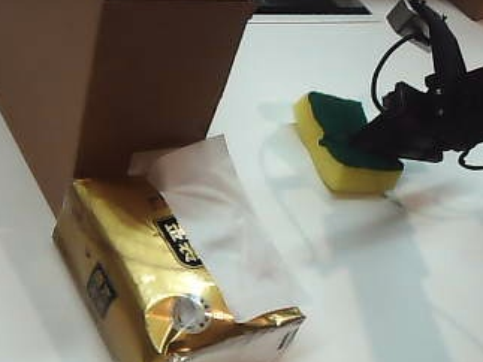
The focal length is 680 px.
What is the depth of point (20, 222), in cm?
44.3
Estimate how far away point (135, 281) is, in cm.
37.5
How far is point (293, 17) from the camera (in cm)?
77.9
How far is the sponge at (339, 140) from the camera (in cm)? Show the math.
True size ≈ 10.8 cm
Edge pixels: (308, 94), (375, 191)
Size in the image = √((375 − 308)² + (191 − 94)²) = 118 px
Distance from the camera = focal length × true size ÷ size in the image = 680 × 10.8 ÷ 118 = 62.2 cm
